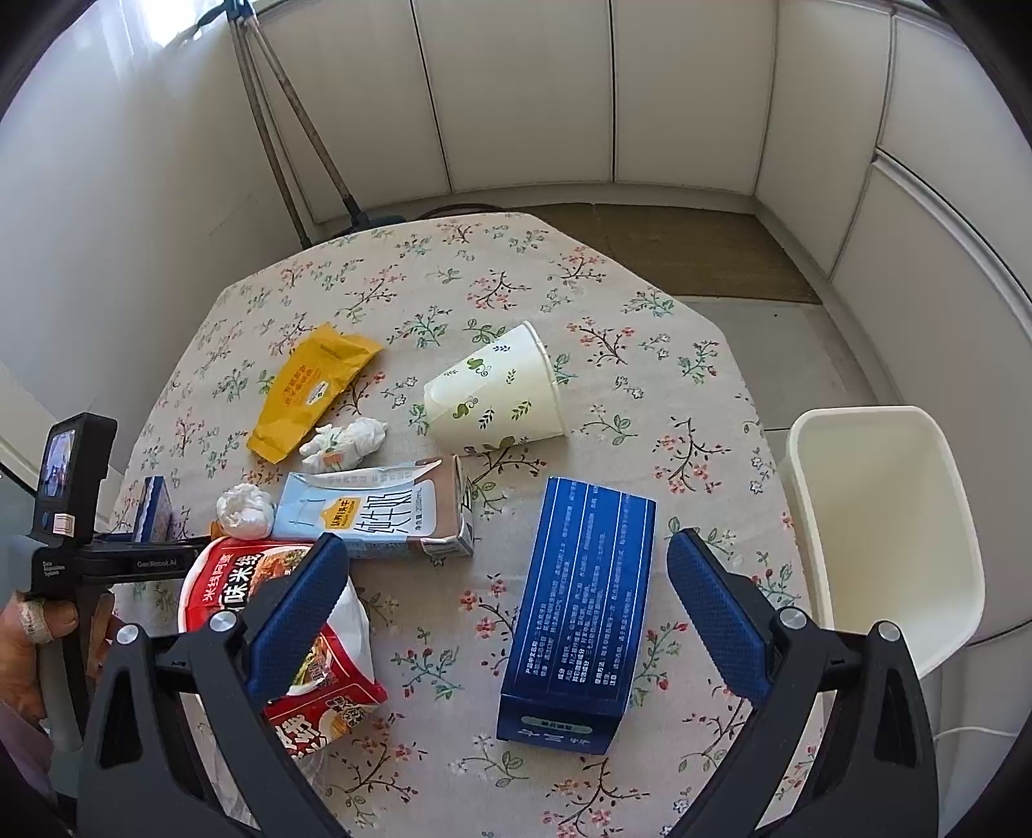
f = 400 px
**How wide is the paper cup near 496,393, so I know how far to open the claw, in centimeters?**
Around 8.2 centimeters.

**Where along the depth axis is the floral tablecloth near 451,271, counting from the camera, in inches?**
Around 14.1 inches.

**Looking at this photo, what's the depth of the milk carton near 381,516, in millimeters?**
Around 211 millimeters.

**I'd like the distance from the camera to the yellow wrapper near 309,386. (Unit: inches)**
Around 11.6 inches.

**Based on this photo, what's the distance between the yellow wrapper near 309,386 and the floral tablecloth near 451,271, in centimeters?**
Around 16.9 centimeters.

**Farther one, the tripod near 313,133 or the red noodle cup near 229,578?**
The tripod.

